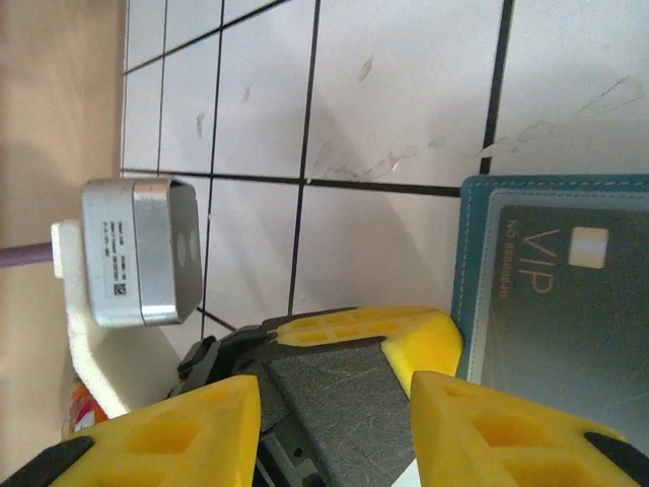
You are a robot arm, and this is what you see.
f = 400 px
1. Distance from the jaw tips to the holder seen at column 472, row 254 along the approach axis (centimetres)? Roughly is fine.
About 6 centimetres along the axis.
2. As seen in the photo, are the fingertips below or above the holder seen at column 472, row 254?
In the photo, the fingertips are below the holder seen at column 472, row 254.
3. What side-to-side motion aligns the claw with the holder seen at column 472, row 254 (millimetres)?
Close to 49 millimetres right.
